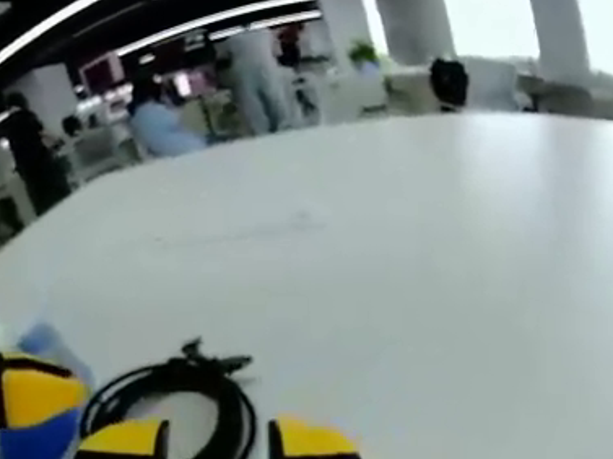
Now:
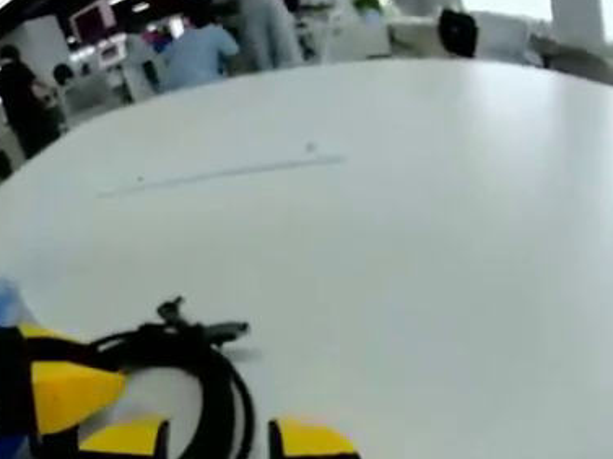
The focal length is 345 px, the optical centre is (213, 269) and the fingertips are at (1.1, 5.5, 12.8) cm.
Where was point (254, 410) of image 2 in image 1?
[257, 421]
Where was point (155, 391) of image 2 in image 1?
[176, 410]
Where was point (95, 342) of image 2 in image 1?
[128, 373]
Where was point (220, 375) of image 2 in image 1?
[232, 398]
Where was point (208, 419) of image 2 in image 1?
[223, 426]
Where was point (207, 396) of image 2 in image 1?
[221, 414]
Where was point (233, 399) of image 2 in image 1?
[242, 416]
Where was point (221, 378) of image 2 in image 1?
[234, 400]
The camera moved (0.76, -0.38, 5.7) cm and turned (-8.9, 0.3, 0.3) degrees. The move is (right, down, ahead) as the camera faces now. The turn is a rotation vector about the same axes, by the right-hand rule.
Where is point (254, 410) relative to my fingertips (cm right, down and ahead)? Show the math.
Same point in image 1: (257, 421)
Lens distortion: too large to triangulate
Depth ≈ 14.5 cm
Right of the camera ≈ 1.8 cm
Down from the camera ≈ 6.3 cm
Offset = (right, down, depth) − fingertips = (1.8, 6.3, 14.5) − (1.1, 5.5, 12.8) = (0.7, 0.8, 1.7) cm
Would the fingertips close on that exact spot? no
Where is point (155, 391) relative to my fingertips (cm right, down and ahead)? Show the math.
Same point in image 1: (176, 410)
Lens distortion: too large to triangulate
Depth ≈ 16.7 cm
Right of the camera ≈ -3.0 cm
Down from the camera ≈ 6.3 cm
Offset = (right, down, depth) − fingertips = (-3.0, 6.3, 16.7) − (1.1, 5.5, 12.8) = (-4.1, 0.8, 3.9) cm
Would the fingertips close on that exact spot? no
